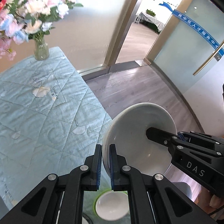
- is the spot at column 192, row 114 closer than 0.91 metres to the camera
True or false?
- false
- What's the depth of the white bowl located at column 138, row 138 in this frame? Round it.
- It's about 14 centimetres away.
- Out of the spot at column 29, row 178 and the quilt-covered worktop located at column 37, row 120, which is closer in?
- The spot at column 29, row 178 is closest.
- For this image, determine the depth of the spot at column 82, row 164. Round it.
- Depth: 31 centimetres.
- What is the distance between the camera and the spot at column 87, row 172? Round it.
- That's 7 centimetres.
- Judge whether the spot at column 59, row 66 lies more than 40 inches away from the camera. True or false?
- false
